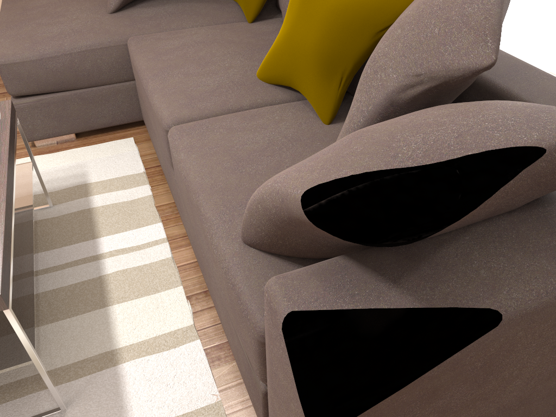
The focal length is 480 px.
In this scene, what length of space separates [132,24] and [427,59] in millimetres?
1946

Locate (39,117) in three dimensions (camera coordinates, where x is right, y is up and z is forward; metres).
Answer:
(-1.29, 0.49, 2.60)

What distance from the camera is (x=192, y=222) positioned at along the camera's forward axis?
166 centimetres

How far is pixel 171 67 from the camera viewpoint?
7.09 ft

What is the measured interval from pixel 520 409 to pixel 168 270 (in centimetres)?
133

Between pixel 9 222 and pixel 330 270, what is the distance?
3.33 ft

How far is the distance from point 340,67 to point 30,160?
5.95ft

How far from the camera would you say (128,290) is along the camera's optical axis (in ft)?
6.22

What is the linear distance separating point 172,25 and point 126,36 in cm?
26

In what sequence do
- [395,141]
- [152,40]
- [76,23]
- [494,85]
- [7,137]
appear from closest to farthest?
[395,141], [494,85], [7,137], [152,40], [76,23]

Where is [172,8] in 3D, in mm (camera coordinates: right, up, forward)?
(-604, 1147, 2767)

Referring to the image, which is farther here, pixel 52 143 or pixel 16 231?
pixel 52 143

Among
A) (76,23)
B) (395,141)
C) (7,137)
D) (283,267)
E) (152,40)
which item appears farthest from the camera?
(76,23)

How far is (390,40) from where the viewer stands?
1.33 meters

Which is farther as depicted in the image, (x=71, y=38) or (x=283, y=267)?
(x=71, y=38)

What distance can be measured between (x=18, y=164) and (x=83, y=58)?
0.72 meters

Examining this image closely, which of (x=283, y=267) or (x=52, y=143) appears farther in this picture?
(x=52, y=143)

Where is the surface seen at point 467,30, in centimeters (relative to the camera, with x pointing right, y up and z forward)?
(44, 41, 111)

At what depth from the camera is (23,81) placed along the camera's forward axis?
2.46 meters

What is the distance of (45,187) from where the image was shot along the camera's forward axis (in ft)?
7.32

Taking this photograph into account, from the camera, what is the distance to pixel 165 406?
1518 mm

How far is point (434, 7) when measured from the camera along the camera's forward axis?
1.24 meters

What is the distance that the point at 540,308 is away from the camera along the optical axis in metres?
0.89
